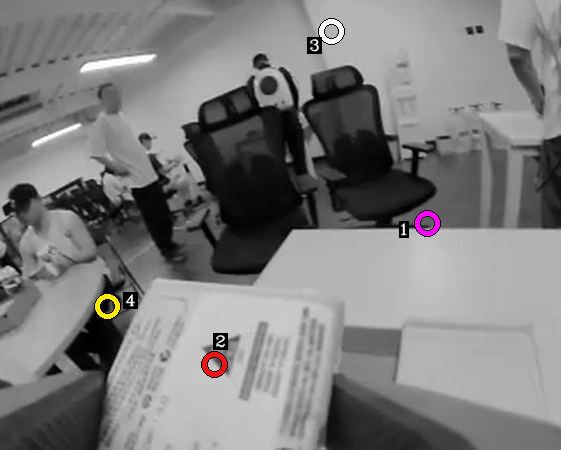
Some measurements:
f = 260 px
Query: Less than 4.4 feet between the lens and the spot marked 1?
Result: no
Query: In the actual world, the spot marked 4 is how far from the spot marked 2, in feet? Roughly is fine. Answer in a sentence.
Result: The distance separating the spot marked 4 and the spot marked 2 is roughly 5 feet.
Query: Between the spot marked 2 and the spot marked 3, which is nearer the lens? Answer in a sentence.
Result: Weighing the spot marked 3 against the spot marked 2 for camera distance, the nearer is the spot marked 2.
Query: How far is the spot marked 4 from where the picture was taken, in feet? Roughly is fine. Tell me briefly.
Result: The spot marked 4 is at a depth of 4 feet.
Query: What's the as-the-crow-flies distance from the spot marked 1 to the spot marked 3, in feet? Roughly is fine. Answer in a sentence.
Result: Measured point to point, the spot marked 1 and the spot marked 3 are 9 feet apart.
